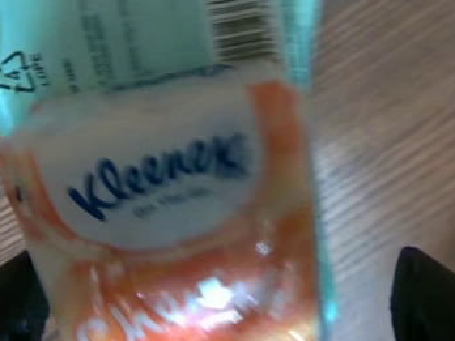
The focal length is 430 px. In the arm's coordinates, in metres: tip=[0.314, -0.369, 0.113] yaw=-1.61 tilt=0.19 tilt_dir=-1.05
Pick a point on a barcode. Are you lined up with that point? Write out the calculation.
Barcode: pixel (237, 9)
Spot straight below the gripper: (210, 271)
Offset right in the picture ~ 0.007 m
Offset up in the picture ~ 0.056 m
Picture right, in the arm's axes = (cos(yaw), sin(yaw)) = (cos(-1.61), sin(-1.61)) = (-0.039, -0.999)
Picture up, in the arm's axes = (-sin(yaw), cos(yaw)) = (0.999, -0.039)
Move = offset right * picture right + offset up * picture up = 0.007 * (-0.039, -0.999) + 0.056 * (0.999, -0.039) = (0.056, -0.009) m
Target = tip + move = (0.314, -0.369) + (0.056, -0.009) = (0.370, -0.378) m
Length of the move = sqrt(0.056**2 + (-0.009)**2) = 0.057 m
Lined up (within 0.02 m)? 0.057 >= 0.02, so no
